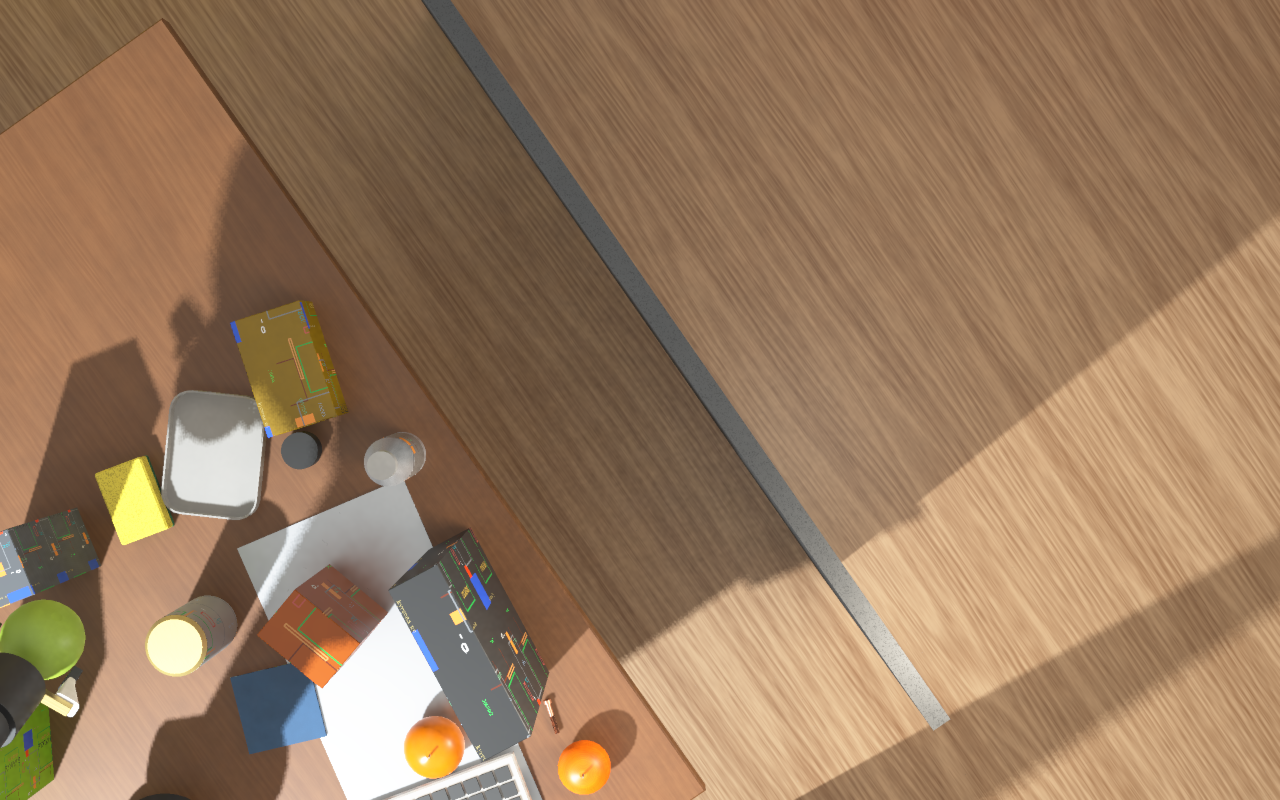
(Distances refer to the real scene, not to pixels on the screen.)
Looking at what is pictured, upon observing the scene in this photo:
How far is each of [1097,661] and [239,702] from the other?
1361 millimetres

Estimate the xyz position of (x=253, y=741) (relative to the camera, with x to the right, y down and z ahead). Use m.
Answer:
(-0.440, 0.389, 1.653)

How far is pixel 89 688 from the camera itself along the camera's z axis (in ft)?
5.440

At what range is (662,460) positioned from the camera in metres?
2.305

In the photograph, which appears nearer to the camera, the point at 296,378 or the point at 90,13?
the point at 296,378

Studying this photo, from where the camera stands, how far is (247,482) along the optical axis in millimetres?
1643

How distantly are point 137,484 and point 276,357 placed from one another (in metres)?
0.222

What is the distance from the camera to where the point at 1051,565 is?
231.0 centimetres

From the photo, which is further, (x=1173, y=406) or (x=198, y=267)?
(x=1173, y=406)

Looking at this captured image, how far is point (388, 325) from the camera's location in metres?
2.297

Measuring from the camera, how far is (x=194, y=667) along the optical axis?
5.034 feet

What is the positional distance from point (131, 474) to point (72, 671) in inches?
10.93

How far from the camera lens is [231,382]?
164.1cm

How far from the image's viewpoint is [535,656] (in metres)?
1.620

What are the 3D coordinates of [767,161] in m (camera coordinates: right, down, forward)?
(0.200, -0.375, 2.283)

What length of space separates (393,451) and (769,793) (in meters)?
1.092

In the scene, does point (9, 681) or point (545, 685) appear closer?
point (9, 681)
